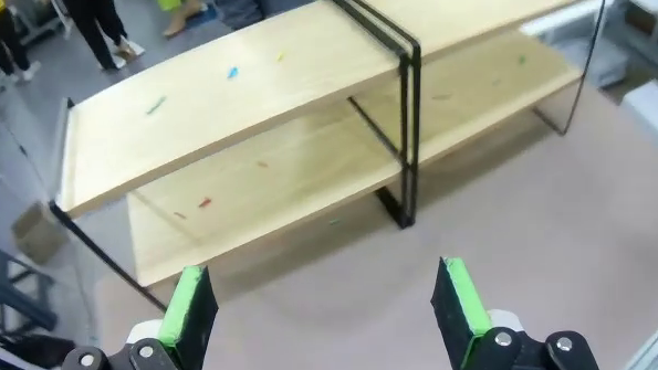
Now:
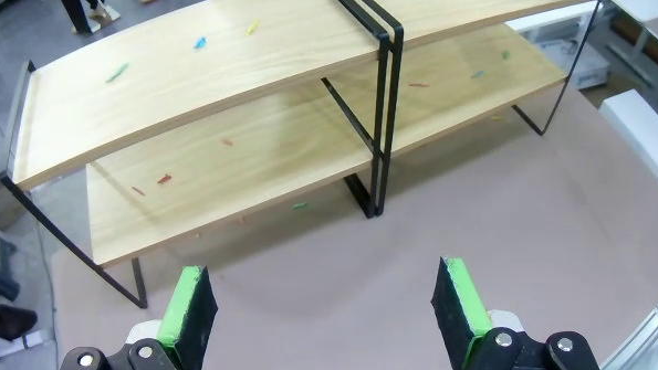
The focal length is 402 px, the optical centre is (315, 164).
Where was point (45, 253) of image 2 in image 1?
[84, 285]
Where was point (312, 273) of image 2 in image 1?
[351, 285]
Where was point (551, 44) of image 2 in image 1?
[569, 44]
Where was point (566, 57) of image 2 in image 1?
[582, 56]
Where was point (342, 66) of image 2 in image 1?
[365, 85]
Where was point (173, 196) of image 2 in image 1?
[213, 218]
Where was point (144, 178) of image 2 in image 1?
[185, 203]
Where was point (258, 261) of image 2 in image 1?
[298, 277]
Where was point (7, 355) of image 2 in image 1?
out of view
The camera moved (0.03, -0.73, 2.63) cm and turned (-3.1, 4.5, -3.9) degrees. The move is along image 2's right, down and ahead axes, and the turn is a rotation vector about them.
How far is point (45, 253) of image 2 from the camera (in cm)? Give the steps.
Same point in image 1: (84, 285)
Lens distortion: too large to triangulate
Depth ≈ 146.5 cm
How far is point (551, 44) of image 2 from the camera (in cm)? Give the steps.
Same point in image 1: (569, 44)
Lens distortion: too large to triangulate
Depth ≈ 158.5 cm
